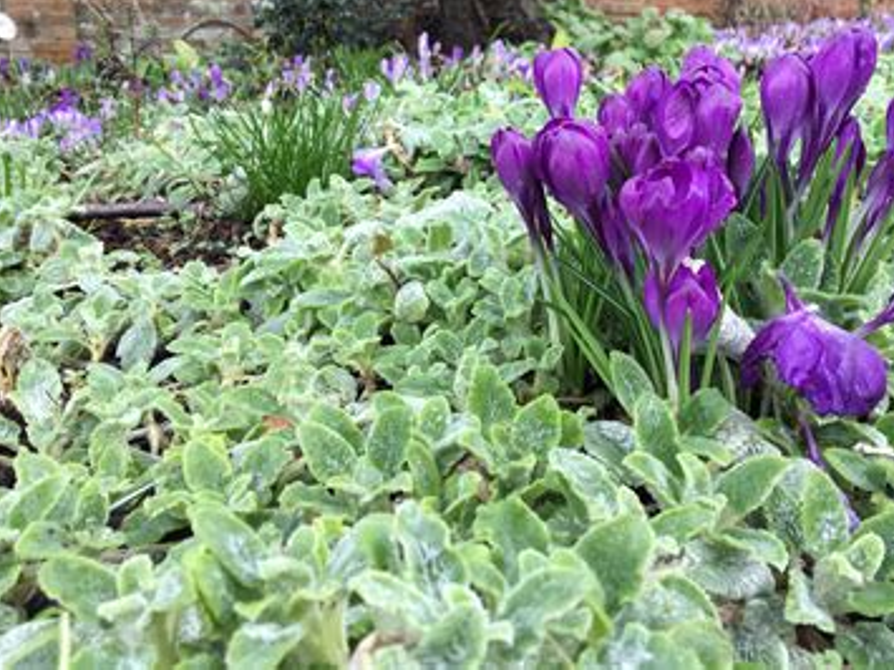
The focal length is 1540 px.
Question: Estimate the distance from the camera to the green leaf at <618, 555>.
a: 3.66 meters
b: 1.88 meters
c: 0.50 meters
d: 0.97 meters
Answer: c: 0.50 meters

Question: what depth is the cluster of purple crocuses at
a: 0.87 meters
b: 0.24 meters
c: 0.56 meters
d: 0.37 meters
Answer: c: 0.56 meters

Question: what depth is the background purple flower at <557, 81> at
a: 0.44 meters
b: 1.56 meters
c: 1.03 meters
d: 0.67 meters
Answer: d: 0.67 meters

